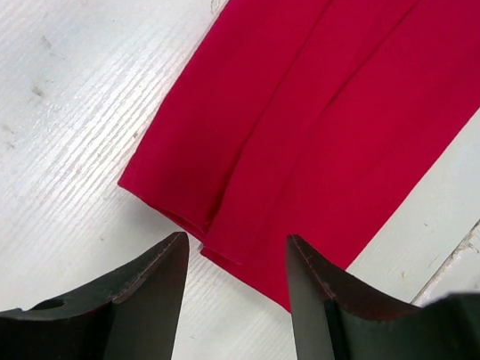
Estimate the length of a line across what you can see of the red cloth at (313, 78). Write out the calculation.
Actual size: about 19.7 cm
Edges: (222, 13), (432, 163)
Size in pixels = sqrt((432 - 222)^2 + (163 - 13)^2) = 258 px
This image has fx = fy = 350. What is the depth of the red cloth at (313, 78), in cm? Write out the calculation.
Distance = focal length * actual size / size in pixels = 350 * 19.7 / 258 = 26.7 cm
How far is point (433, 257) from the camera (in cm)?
30.7
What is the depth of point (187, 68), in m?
0.227
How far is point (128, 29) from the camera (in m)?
0.219
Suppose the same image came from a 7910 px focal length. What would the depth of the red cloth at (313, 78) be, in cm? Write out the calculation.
Distance = focal length * actual size / size in pixels = 7910 * 19.7 / 258 = 604.0 cm
